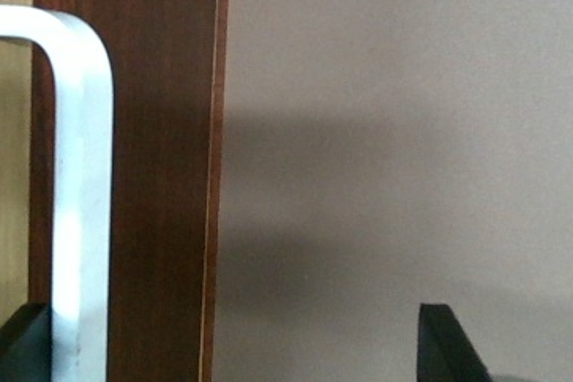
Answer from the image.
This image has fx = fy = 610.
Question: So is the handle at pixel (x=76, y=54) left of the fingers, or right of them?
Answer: Left

